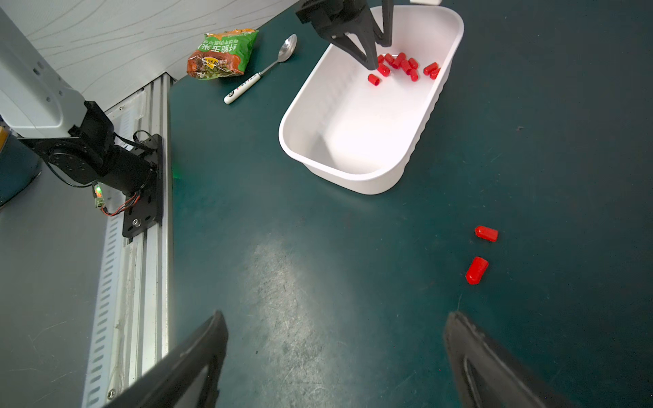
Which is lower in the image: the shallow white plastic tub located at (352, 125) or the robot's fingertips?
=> The robot's fingertips
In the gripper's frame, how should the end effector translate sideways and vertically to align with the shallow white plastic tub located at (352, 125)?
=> 2.9 centimeters to the right / 2.6 centimeters up
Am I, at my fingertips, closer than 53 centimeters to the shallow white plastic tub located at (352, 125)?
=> Yep
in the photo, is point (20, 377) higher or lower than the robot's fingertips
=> Lower
